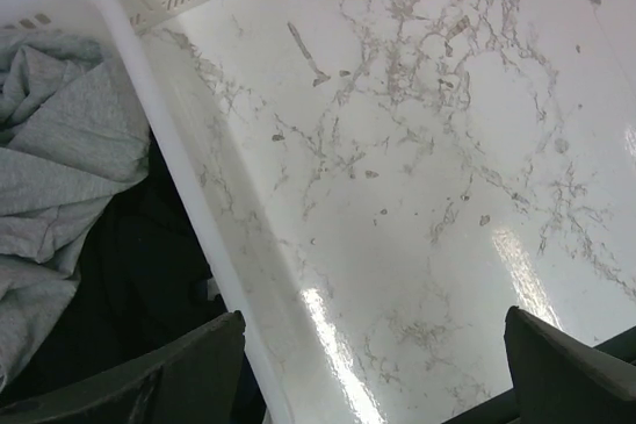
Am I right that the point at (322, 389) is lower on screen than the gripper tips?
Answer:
Yes.
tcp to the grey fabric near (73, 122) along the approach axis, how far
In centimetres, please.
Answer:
18.2 cm.
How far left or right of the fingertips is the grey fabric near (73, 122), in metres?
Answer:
Around 0.200 m to the left.
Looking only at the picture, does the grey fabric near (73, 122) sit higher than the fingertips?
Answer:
Yes.
